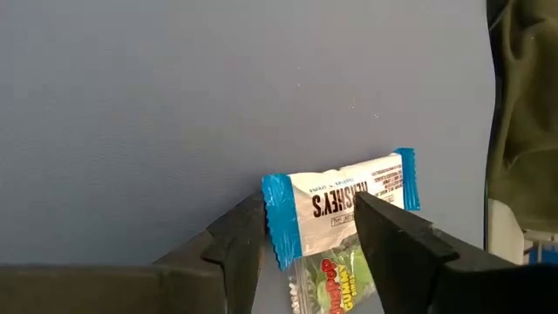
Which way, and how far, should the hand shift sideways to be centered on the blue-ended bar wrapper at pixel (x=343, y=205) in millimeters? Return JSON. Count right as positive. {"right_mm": 14}
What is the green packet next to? The green packet is next to the Hershey's wrapper.
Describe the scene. Dark gripper jaws reach over a plain grey surface toward a Hershey's wrapper with blue ends and a green packet with red and yellow markings. Olive-green fabric is visible along the right edge.
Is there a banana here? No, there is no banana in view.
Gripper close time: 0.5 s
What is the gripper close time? The gripper close time is 0.5 s.
